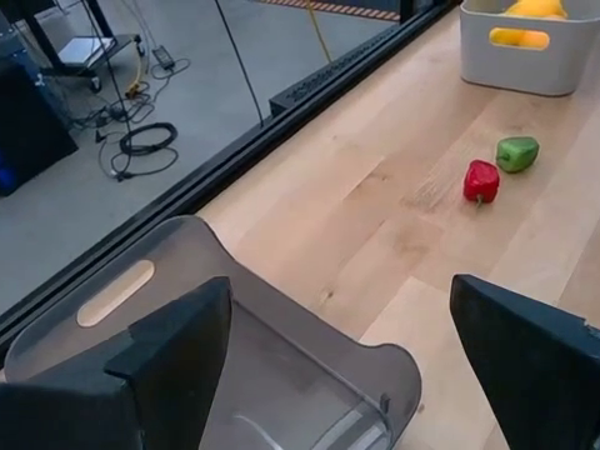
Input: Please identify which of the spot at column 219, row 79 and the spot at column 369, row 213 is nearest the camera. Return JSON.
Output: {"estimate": "spot at column 369, row 213"}
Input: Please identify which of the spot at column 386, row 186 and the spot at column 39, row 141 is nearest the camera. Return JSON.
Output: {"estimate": "spot at column 386, row 186"}
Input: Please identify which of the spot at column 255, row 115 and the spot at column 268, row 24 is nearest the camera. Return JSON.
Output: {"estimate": "spot at column 255, row 115"}
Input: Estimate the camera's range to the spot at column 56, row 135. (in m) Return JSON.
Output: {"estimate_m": 2.13}
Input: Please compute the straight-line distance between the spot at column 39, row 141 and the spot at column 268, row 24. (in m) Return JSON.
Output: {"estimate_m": 1.92}
